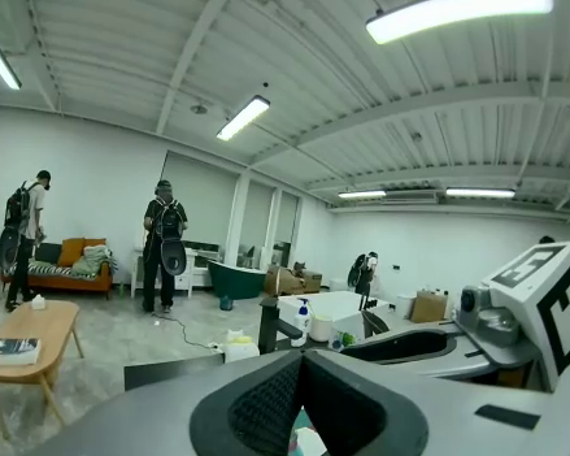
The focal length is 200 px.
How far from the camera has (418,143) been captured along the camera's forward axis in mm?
2436

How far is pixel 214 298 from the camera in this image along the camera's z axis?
3282 mm

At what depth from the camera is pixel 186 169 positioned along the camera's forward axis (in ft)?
11.969

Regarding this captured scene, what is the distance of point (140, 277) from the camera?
273.6cm

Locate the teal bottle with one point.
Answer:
(294, 446)

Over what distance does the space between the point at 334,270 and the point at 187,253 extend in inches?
157.85

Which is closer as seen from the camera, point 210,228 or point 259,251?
point 210,228

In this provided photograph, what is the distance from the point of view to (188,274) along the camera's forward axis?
3.098 meters

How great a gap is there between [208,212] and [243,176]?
1.098 metres

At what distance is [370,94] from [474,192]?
2.534 meters

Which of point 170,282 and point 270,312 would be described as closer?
point 270,312

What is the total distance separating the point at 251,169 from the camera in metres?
4.387

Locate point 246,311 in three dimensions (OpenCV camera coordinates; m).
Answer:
(-0.631, 1.299, 2.883)

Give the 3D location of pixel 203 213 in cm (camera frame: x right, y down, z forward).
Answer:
(-166.0, -31.5, 388.5)

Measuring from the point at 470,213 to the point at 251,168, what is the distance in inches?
192.79

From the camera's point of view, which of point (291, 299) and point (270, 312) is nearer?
point (270, 312)

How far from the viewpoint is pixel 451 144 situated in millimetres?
2183

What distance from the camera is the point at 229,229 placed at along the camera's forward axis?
13.788 ft
